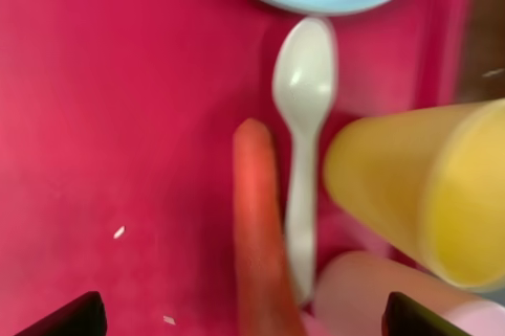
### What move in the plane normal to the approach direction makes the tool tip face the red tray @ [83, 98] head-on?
Left by 7 cm; up by 4 cm

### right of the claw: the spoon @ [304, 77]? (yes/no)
Yes

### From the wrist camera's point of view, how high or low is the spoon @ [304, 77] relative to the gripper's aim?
Up by 5 cm

